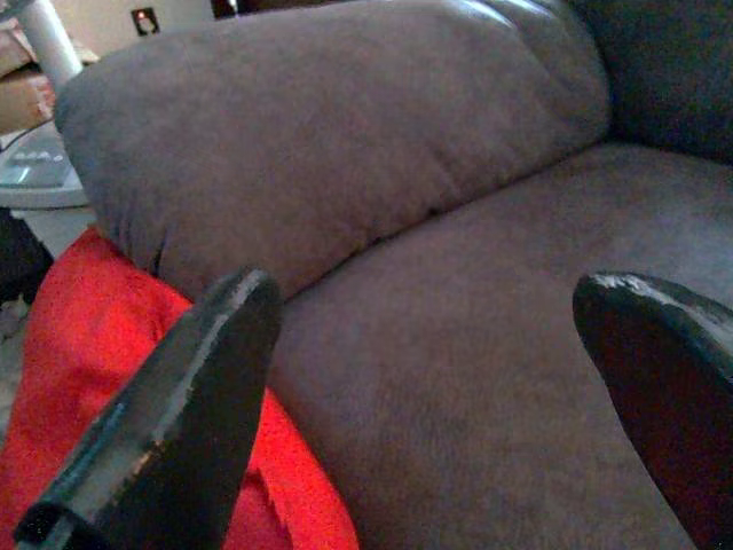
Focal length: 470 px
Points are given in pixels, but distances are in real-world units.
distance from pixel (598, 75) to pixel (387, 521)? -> Close to 49.7 centimeters.
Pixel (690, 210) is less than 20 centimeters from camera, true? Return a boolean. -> False
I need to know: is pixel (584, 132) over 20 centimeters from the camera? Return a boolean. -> True
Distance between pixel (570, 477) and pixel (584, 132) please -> Approximately 39.1 centimeters.
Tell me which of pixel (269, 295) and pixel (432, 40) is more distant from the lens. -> The more distant is pixel (432, 40).
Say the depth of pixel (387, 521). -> It's 23.4 centimeters away.
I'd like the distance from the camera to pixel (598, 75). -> 50.4 centimeters or so.
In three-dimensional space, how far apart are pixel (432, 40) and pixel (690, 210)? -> 26.5 centimeters
